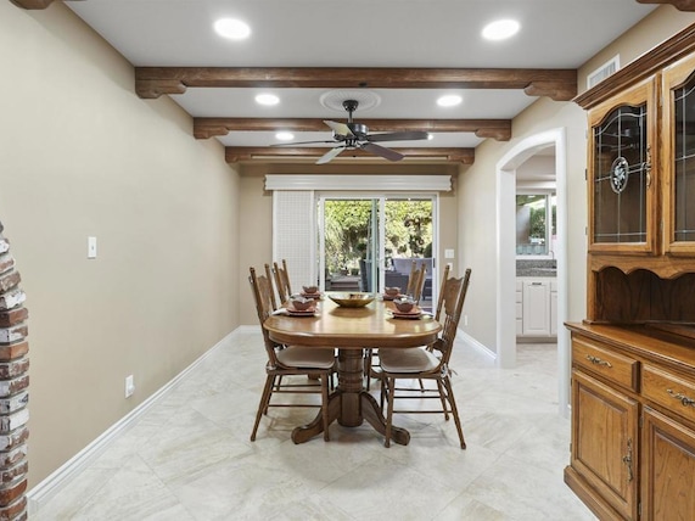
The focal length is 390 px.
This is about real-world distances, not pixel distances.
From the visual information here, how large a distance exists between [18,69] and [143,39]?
0.87 metres

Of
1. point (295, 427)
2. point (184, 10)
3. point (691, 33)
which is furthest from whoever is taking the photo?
point (295, 427)

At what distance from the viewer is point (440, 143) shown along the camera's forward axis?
4.91 metres

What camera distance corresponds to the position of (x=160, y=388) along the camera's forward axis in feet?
10.4

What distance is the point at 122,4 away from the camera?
6.78 ft

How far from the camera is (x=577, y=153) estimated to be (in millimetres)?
2918

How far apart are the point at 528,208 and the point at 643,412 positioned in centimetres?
489

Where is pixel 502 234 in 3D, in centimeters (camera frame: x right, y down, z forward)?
(165, -28, 424)

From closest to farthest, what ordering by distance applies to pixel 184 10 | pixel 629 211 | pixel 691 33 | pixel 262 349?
pixel 691 33 → pixel 629 211 → pixel 184 10 → pixel 262 349

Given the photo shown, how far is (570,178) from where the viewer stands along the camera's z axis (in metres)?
3.00

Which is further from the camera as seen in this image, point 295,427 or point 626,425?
point 295,427

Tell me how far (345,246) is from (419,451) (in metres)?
3.85

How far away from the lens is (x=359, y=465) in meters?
2.23

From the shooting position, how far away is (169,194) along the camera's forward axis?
338 centimetres

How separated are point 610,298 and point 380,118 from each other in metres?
2.73

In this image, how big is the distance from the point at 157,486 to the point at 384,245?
14.4 ft

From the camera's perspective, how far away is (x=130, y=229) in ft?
8.95

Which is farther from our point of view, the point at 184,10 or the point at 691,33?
the point at 184,10

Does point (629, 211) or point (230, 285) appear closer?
point (629, 211)

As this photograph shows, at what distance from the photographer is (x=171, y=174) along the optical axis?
3.42 meters

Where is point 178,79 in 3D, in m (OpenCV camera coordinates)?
(-1.22, -1.30, 2.79)

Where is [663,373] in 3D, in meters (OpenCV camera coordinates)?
(1.16, 0.41, 1.48)

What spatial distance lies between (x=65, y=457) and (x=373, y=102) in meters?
3.28
